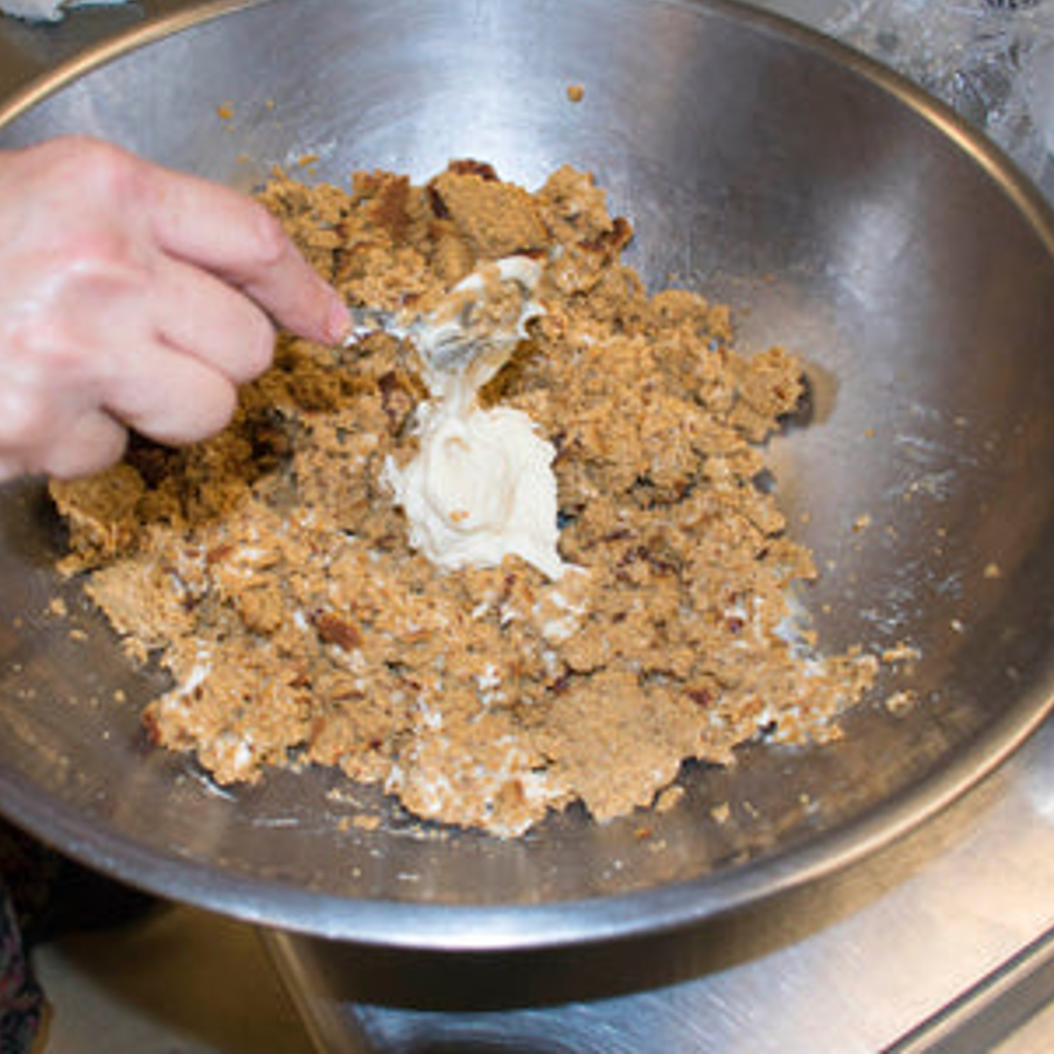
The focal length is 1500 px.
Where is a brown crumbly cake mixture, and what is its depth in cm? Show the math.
Pixel: (509, 639)
Opposite edges: (68, 555), (782, 527)
Apparent size = sqrt((782 - 68)^2 + (555 - 527)^2) = 715 px
Real size ≈ 29.4 cm
Depth = focal length * real size / apparent size = 1500 * 29.4 / 715 = 61.7 cm
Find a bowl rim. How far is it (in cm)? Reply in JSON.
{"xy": [530, 915], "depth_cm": 46.3}
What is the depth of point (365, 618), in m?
0.613
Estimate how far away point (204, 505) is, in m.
0.628
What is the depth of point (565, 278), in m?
0.687
